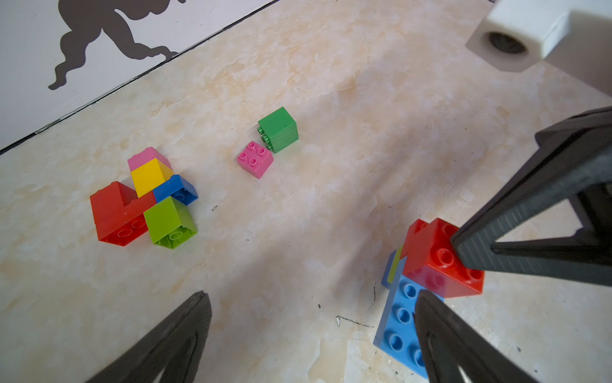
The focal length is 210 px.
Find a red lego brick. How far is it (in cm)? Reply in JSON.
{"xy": [118, 208], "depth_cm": 23.3}
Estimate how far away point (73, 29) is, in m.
0.323
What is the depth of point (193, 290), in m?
0.223
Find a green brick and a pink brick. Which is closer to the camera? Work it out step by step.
Green brick: at (169, 220), depth: about 22.3 cm
Pink brick: at (256, 158), depth: about 26.2 cm
Comparison: 22.3 < 26.2
Closer: green brick
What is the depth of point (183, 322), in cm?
7.7
